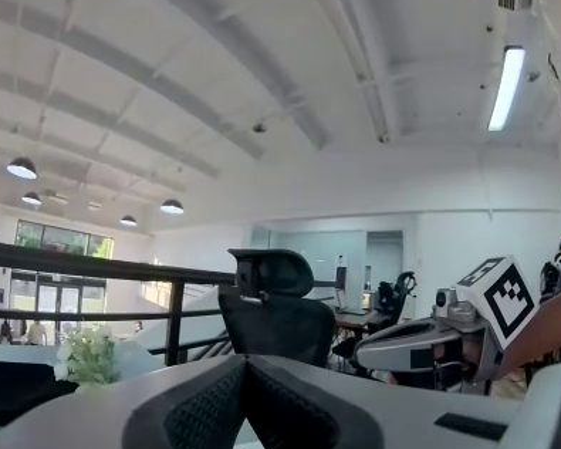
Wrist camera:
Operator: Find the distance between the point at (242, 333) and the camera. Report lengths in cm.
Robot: Roughly 80.3 centimeters.
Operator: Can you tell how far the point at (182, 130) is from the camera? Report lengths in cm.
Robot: Roughly 402.0 centimeters from the viewpoint.
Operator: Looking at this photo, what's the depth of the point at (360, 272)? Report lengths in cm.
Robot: Estimated at 471.4 centimeters.
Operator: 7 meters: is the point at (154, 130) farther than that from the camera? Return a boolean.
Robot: false
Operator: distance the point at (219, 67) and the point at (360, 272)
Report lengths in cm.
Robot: It's about 469.0 centimeters.
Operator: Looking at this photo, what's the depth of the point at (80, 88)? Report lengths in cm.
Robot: Its depth is about 245.3 centimeters.
